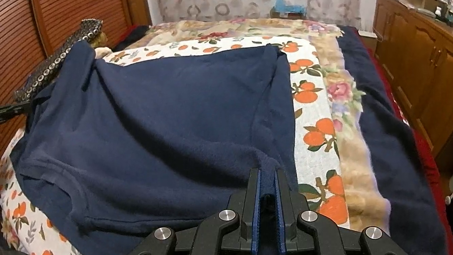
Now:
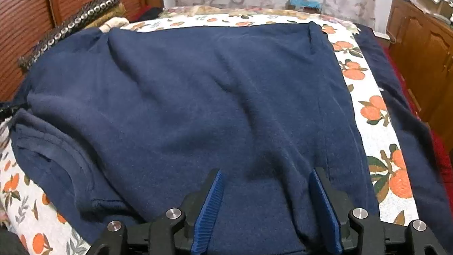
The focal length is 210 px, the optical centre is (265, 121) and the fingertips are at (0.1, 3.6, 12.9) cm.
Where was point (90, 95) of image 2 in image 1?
[82, 129]
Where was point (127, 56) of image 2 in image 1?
[110, 88]
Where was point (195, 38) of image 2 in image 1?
[165, 70]
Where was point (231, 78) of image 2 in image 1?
[187, 111]
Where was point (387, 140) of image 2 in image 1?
[326, 166]
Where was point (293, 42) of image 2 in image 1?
[247, 69]
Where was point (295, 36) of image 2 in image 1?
[252, 61]
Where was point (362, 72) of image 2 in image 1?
[315, 93]
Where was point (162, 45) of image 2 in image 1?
[138, 77]
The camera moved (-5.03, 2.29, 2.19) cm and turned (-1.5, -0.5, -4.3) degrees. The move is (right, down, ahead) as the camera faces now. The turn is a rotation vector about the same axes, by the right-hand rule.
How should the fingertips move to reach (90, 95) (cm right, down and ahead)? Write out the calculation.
Match in image 1: (82, 129)
Lens distortion: too large to triangulate
Depth by eye ≈ 17.2 cm
Right of the camera ≈ -19.6 cm
Down from the camera ≈ -2.9 cm
Offset = (right, down, depth) - fingertips = (-19.6, -2.9, 17.2) - (0.1, 3.6, 12.9) = (-19.7, -6.5, 4.3) cm
Between the fingers? no
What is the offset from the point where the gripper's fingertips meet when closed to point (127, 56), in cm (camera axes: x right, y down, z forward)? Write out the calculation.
Match in image 1: (110, 88)
Lens distortion: too large to triangulate
Depth by eye ≈ 21.6 cm
Right of the camera ≈ -17.7 cm
Down from the camera ≈ -8.3 cm
Offset = (right, down, depth) - fingertips = (-17.7, -8.3, 21.6) - (0.1, 3.6, 12.9) = (-17.8, -11.9, 8.7) cm
Between the fingers? no
